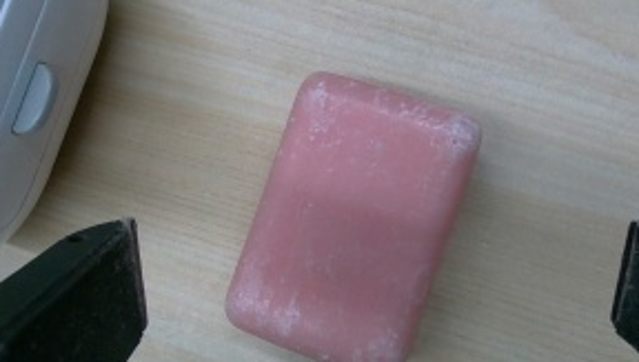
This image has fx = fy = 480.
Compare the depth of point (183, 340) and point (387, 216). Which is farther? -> point (183, 340)
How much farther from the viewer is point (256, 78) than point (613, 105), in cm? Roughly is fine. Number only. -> 2
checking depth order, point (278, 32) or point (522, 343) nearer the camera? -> point (522, 343)
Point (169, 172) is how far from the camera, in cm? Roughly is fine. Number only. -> 17
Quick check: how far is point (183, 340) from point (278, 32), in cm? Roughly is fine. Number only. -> 11
